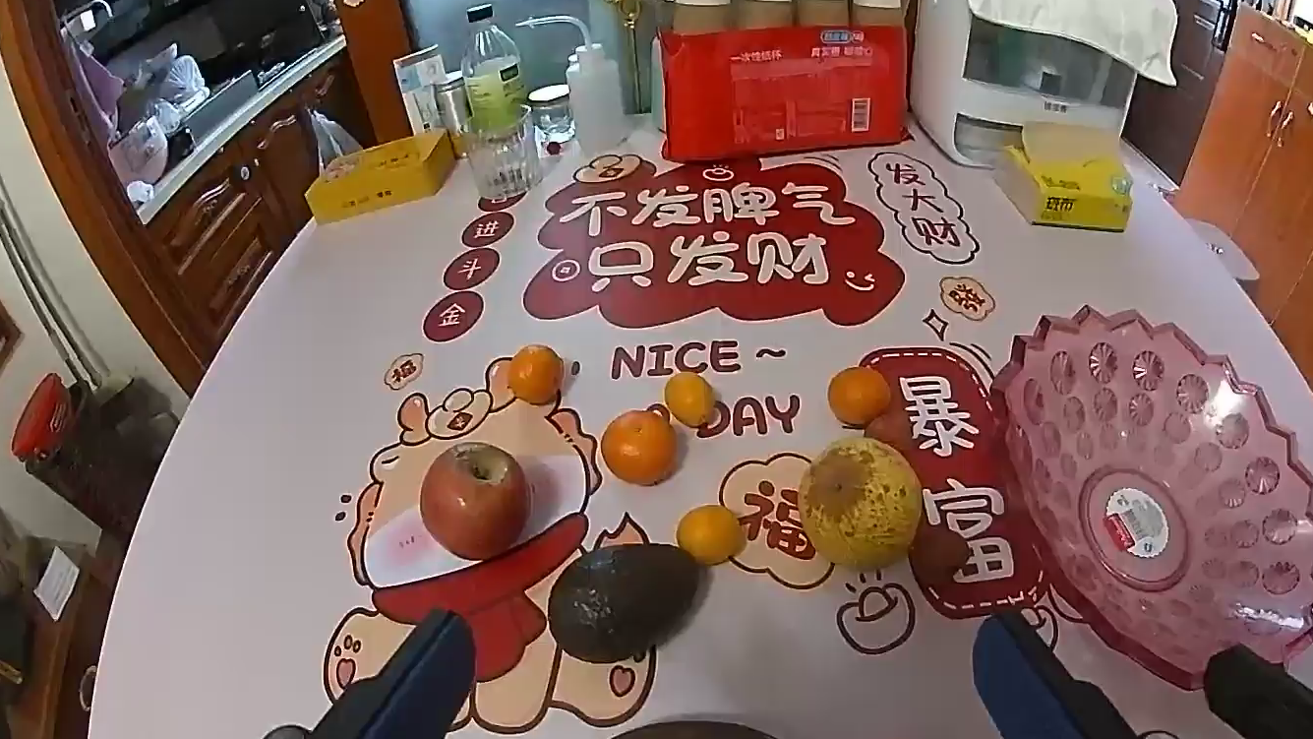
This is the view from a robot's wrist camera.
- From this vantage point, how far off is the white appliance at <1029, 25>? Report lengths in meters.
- ~0.429 m
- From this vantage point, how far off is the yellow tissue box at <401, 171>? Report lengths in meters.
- ~0.582 m
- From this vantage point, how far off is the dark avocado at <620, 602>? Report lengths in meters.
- ~0.275 m
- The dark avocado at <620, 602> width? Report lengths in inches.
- ~2.1 in
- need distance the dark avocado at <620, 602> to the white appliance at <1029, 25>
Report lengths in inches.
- ~24.5 in
